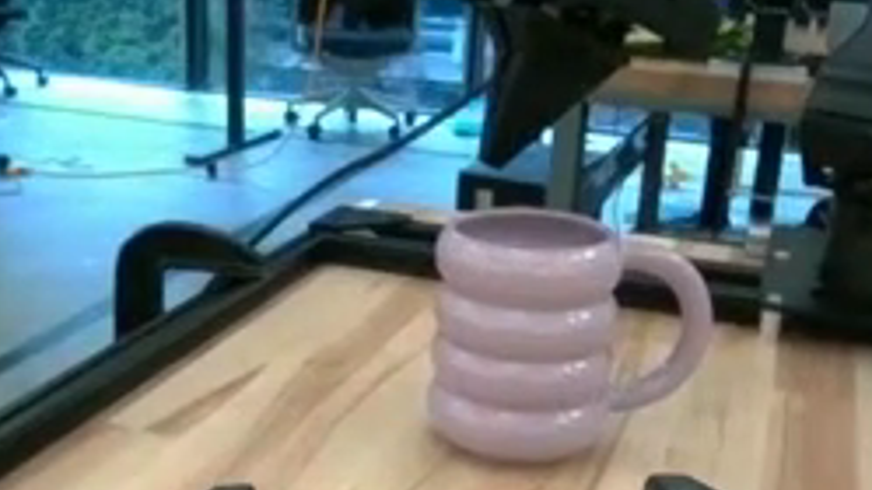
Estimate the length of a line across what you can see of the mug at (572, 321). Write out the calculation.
True size: about 11.7 cm
Edges: (566, 456), (577, 215)
Apparent size = sqrt((577 - 566)^2 + (456 - 215)^2) = 241 px
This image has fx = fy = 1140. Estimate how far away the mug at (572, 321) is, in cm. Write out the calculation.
Distance from the camera = focal length * true size / apparent size = 1140 * 11.7 / 241 = 55.3 cm
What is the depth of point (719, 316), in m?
0.740
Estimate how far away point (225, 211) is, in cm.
379.1
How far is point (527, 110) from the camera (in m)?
0.535
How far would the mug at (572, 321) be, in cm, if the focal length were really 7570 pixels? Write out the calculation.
Distance from the camera = focal length * true size / apparent size = 7570 * 11.7 / 241 = 367.5 cm
